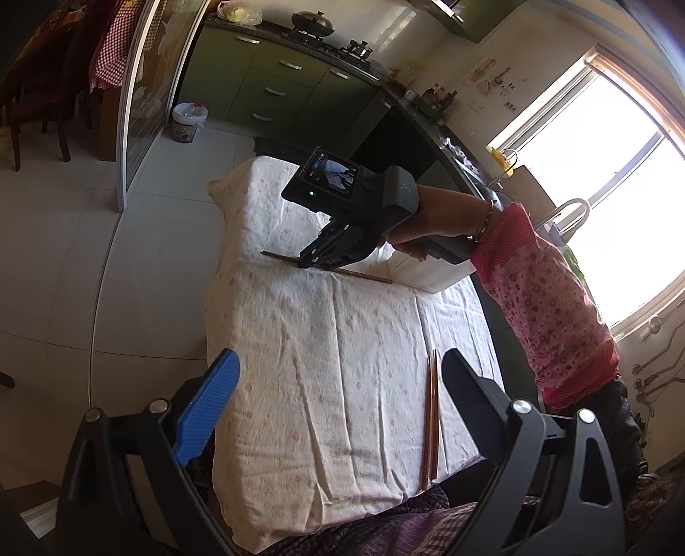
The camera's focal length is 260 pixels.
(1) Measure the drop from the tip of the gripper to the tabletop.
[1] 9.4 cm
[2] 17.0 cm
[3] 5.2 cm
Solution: 2
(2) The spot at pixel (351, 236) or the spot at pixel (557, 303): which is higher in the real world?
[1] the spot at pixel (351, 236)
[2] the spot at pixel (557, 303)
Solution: 2
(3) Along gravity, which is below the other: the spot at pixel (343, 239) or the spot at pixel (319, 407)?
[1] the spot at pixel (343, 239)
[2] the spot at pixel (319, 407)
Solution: 2
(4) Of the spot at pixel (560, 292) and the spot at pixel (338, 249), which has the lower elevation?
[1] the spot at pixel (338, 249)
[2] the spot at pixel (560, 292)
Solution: 1
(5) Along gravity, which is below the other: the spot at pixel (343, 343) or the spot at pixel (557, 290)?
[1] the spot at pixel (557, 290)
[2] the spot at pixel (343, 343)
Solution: 2
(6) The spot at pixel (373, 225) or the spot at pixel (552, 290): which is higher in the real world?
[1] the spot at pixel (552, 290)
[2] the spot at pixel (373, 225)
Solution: 1
